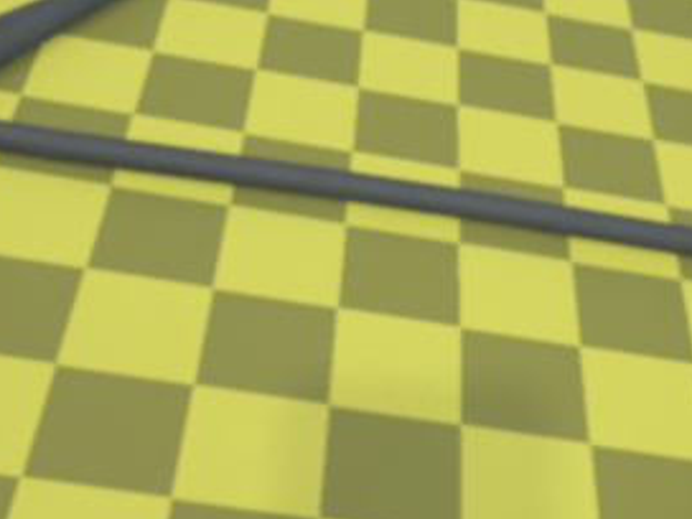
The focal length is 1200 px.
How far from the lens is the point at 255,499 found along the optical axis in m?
0.16

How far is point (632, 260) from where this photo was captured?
20.2 cm

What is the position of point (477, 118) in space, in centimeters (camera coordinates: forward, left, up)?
(22.3, -2.4, 2.6)

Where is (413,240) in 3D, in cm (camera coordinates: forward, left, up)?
(19.6, -1.1, 0.3)

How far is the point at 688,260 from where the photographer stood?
20.4 centimetres

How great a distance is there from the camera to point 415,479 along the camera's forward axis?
16.2 cm

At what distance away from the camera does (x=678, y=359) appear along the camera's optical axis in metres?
0.19

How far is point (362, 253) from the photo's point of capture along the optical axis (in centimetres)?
19.2

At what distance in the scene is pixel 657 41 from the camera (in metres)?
0.25

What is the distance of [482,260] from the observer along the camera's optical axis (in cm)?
19.6

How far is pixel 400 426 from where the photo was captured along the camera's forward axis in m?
0.17
